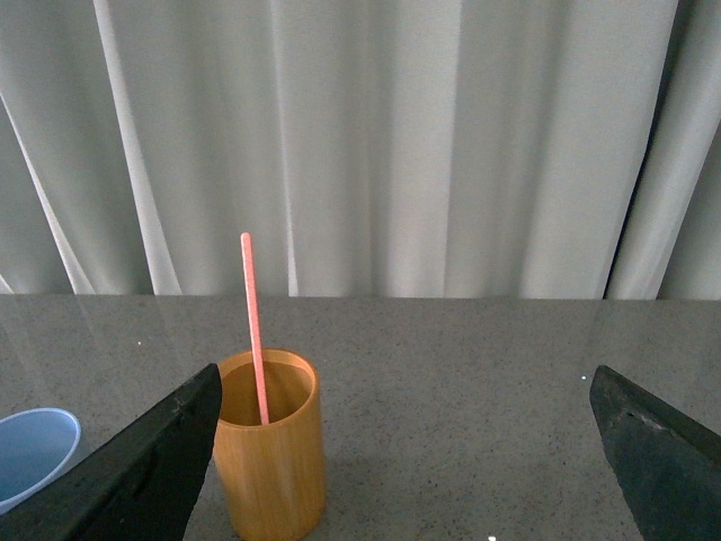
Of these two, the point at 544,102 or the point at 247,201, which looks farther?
the point at 247,201

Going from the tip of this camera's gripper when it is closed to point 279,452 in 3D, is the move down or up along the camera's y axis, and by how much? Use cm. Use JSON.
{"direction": "down", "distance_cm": 9.3}

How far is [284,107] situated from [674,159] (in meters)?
0.470

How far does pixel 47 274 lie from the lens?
673 mm

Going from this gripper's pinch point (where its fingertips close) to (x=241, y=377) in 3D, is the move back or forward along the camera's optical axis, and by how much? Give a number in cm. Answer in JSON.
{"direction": "forward", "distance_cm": 24.4}

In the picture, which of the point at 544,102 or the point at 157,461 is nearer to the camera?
the point at 157,461

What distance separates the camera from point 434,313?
619mm

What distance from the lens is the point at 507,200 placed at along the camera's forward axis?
1.941ft

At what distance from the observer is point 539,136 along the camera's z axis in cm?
54.7

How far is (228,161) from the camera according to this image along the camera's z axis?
0.588 metres

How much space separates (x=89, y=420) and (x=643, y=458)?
51.6cm

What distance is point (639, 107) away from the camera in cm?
51.3

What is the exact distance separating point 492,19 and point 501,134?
0.126 meters

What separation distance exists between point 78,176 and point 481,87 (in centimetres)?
51.5

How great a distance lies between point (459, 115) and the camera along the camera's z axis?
0.517 meters

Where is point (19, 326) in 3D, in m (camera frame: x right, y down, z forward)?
(-0.465, 0.068, 0.605)

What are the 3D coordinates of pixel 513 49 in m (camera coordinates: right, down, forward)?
(0.170, -0.253, 0.496)

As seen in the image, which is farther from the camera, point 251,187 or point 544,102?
point 251,187

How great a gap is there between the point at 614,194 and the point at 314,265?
40.5 centimetres

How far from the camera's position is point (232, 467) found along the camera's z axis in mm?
300

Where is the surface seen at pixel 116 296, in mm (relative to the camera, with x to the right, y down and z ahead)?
(-364, 31, 664)

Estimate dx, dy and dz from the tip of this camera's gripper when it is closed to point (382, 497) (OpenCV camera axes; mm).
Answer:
(10, 166, 279)

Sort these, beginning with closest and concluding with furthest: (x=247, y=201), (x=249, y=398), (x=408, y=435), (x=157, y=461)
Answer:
1. (x=157, y=461)
2. (x=249, y=398)
3. (x=408, y=435)
4. (x=247, y=201)

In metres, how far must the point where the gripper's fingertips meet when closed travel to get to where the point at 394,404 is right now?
0.390

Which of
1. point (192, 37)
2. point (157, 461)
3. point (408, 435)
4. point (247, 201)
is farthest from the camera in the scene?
point (247, 201)

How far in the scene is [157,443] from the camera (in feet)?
0.245

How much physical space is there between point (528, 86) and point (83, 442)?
0.557m
